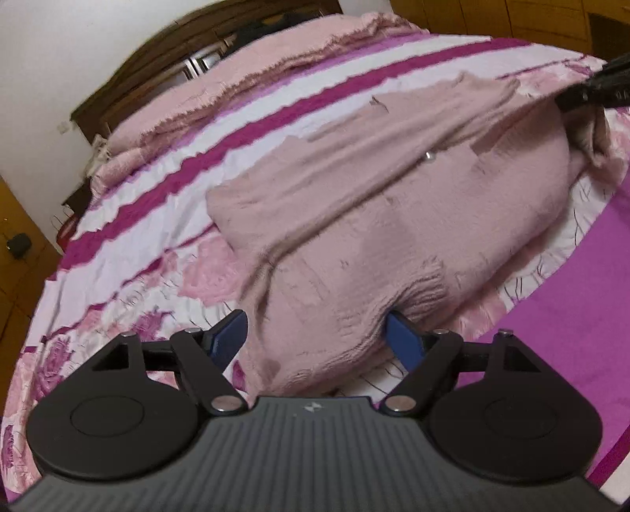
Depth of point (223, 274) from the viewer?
Its depth is about 27.0 cm.

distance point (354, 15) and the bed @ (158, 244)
It comes to 238.3 cm.

